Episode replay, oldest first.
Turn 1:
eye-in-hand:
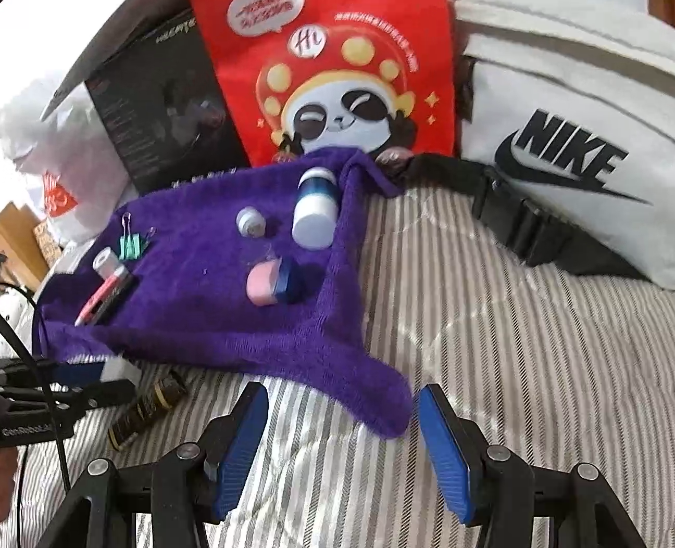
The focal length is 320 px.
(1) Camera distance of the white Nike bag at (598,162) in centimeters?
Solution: 16.5 centimetres
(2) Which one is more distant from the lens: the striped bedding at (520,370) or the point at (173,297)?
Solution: the point at (173,297)
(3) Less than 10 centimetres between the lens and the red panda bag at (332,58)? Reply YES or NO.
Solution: NO
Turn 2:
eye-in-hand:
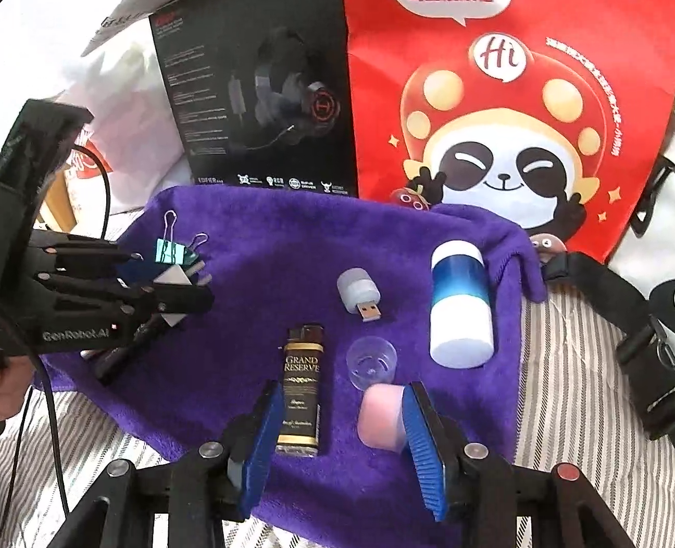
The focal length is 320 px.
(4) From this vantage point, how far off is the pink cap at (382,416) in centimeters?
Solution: 13.9 centimetres
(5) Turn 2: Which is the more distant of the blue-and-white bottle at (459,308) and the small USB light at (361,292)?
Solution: the small USB light
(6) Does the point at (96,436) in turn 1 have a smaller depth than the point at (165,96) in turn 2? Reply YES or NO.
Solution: YES
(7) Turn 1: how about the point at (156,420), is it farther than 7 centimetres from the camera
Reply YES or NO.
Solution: YES
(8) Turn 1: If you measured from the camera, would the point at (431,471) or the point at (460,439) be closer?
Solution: the point at (460,439)
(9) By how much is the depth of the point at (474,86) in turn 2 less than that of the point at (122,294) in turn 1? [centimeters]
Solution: 10.4 centimetres
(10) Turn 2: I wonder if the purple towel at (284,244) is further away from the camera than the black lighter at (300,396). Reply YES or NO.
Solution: YES
